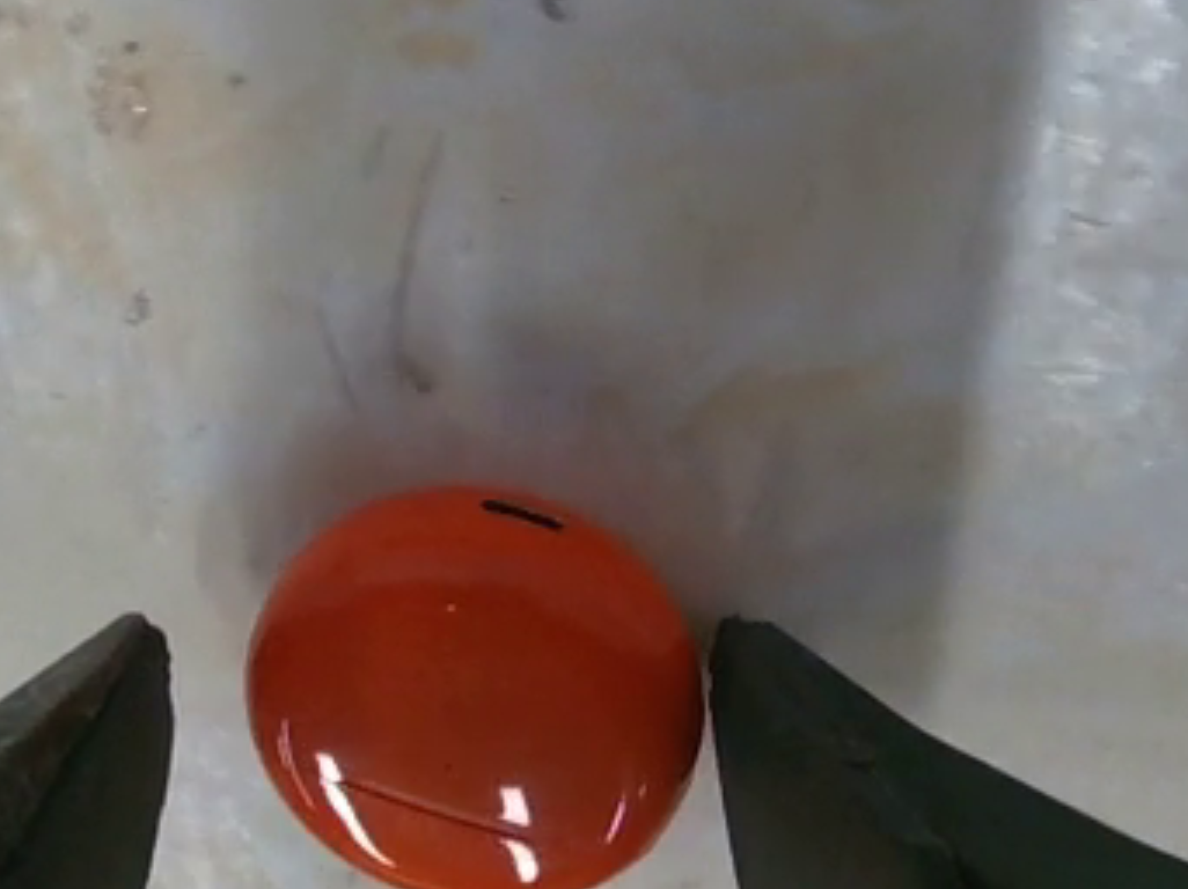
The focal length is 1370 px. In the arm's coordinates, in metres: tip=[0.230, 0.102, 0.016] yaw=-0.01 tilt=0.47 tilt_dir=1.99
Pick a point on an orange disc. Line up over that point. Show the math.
Orange disc: pixel (474, 678)
Going straight down, the gripper lands at: (452, 640)
Offset right in the image ≈ 0.004 m
Offset up in the image ≈ 0.002 m
Image right, in the arm's axes = (cos(yaw), sin(yaw)) = (cos(-0.01), sin(-0.01)) = (1.000, -0.010)
Image up, in the arm's axes = (-sin(yaw), cos(yaw)) = (0.010, 1.000)
Move = offset right × image right + offset up × image up = 0.004 × (1.000, -0.010) + 0.002 × (0.010, 1.000) = (0.004, 0.002) m
New position = tip + move = (0.230, 0.102) + (0.004, 0.002) = (0.234, 0.104) m
Distance to move = √(0.004² + 0.002²) = 0.004 m
Lined up before moving (within 0.02 m)? 0.004 < 0.02, so yes
